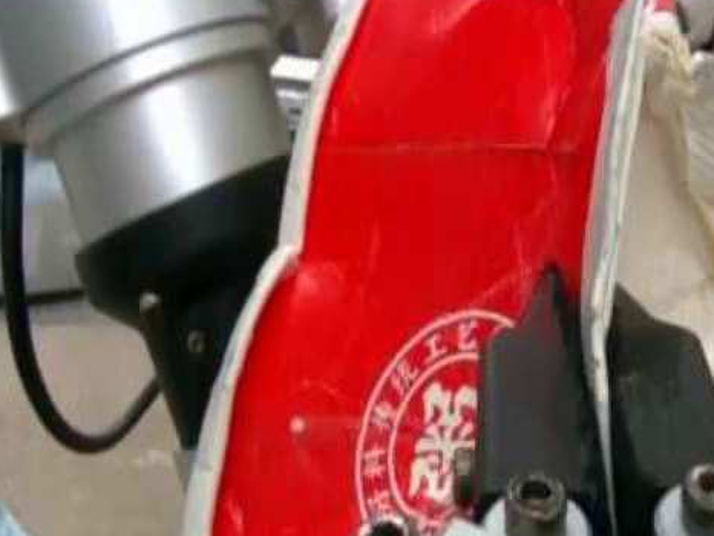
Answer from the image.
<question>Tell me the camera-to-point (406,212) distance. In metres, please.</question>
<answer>0.167 meters</answer>
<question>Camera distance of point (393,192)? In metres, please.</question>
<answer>0.169 meters</answer>
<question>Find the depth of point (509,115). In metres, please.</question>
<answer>0.159 meters</answer>
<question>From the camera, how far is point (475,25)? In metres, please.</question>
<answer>0.167 meters</answer>
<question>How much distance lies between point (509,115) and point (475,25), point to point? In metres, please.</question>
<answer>0.018 meters</answer>
